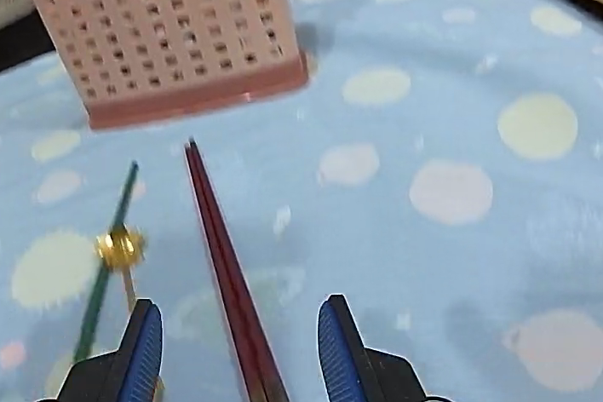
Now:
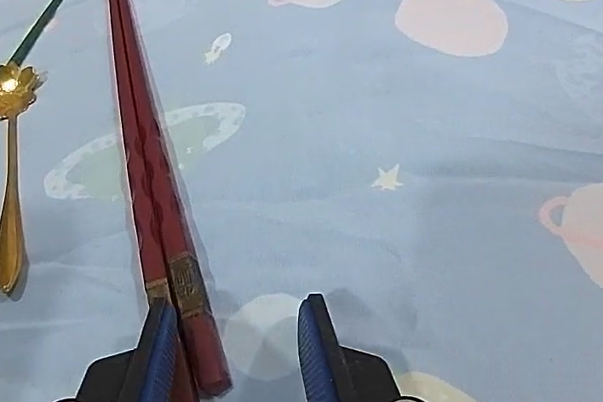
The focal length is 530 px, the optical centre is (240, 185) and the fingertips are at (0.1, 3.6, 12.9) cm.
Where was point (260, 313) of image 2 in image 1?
out of view
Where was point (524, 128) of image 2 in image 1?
[498, 277]
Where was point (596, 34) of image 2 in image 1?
[560, 191]
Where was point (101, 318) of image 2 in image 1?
out of view
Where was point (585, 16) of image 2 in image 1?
[554, 173]
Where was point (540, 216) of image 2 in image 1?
[504, 340]
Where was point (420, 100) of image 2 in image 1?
[426, 262]
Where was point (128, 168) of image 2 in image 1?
[228, 319]
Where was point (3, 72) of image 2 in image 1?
[118, 234]
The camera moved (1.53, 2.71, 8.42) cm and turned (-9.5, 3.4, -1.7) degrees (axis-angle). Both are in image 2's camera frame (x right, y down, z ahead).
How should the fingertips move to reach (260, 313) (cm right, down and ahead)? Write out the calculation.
Same point in image 1: out of view, so can't triangulate
Depth by eye ≈ 13.5 cm
Right of the camera = (x − centre x) × depth / focal length = (260 − 240) × 13.5 / 530 = 0.5 cm
Down from the camera = (y − centre y) × depth / focal length = (313 − 185) × 13.5 / 530 = 3.3 cm
From the fingertips = (right, down, depth) − fingertips = (0.5, 3.3, 13.5) − (0.1, 3.6, 12.9) = (0.4, -0.3, 0.6) cm
Between the fingers? maybe
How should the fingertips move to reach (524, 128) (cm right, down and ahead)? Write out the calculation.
Same point in image 1: (498, 277)
Lens distortion: large, but it mostly cancels out here
Corrected for the turn = (498, 277) rotated by (9.5, -3.4, 1.7) degrees = (455, 194)
Parallax in x = 455 − 524 = -69 px
Pixels from centre = 455 − 240 = 215 px
Depth = (focal length × move right − pixels from centre × move ahead) / parallax = (530 × 1.53 − 215 × 8.42) / (-69) = (810.9 − 1810.3) / (-69) = -999.4 / (-69) = 14.5 cm
Right of the camera ≈ 8.7 cm
Down from the camera ≈ -1.8 cm
From the fingertips = (right, down, depth) − fingertips = (8.7, -1.8, 14.5) − (0.1, 3.6, 12.9) = (8.6, -5.4, 1.6) cm
Between the fingers? no
